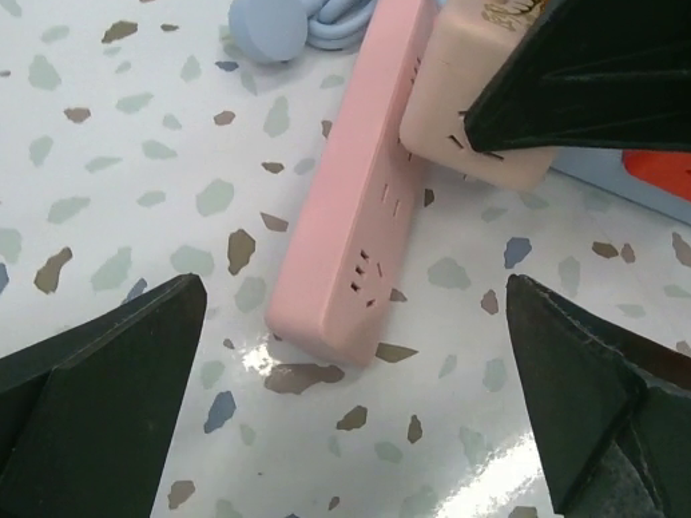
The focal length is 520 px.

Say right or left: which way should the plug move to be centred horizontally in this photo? left
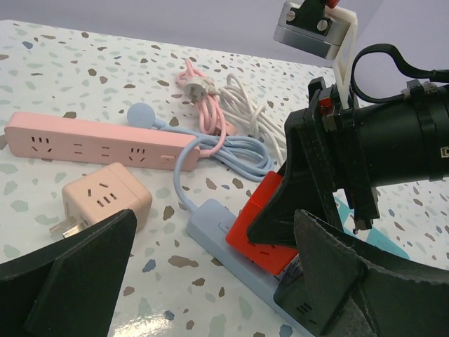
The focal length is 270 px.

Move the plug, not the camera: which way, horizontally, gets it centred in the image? right
